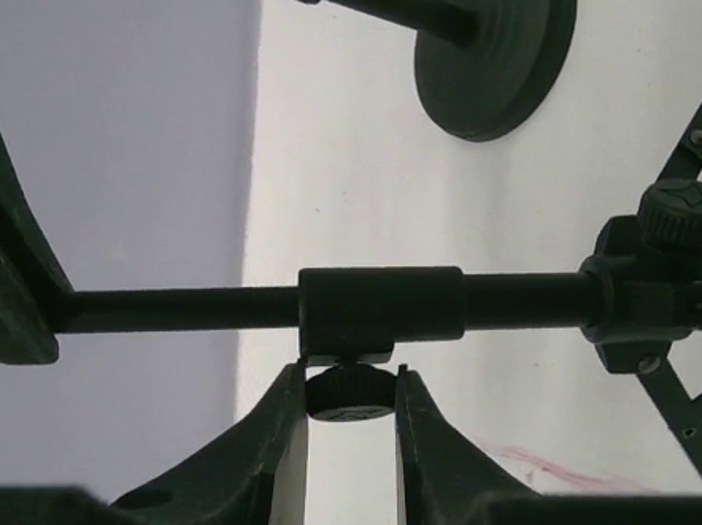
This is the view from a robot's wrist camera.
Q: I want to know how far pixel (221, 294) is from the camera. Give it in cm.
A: Looks like 14.9 cm.
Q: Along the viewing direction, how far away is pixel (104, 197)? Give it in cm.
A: Roughly 57.4 cm from the viewpoint.
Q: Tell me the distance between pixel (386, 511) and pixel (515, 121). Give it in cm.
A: Just about 25.9 cm.
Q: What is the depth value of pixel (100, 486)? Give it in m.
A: Close to 0.585 m.
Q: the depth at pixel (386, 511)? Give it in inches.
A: It's roughly 15.8 in from the lens.
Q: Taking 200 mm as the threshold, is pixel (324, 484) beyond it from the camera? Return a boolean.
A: True
